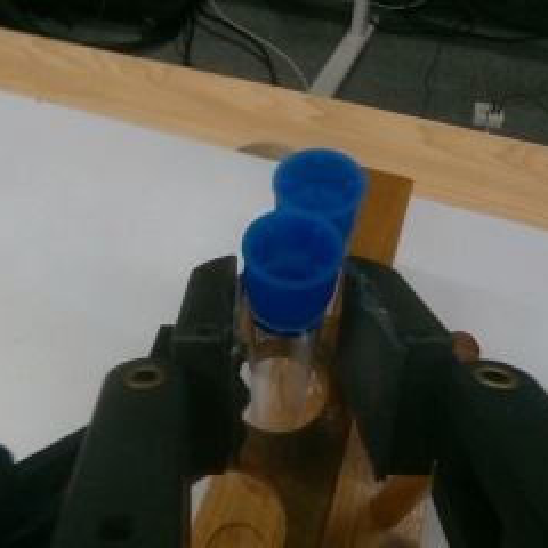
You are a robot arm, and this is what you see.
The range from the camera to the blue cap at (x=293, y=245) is 73 mm.
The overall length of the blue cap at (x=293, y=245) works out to 19 mm.
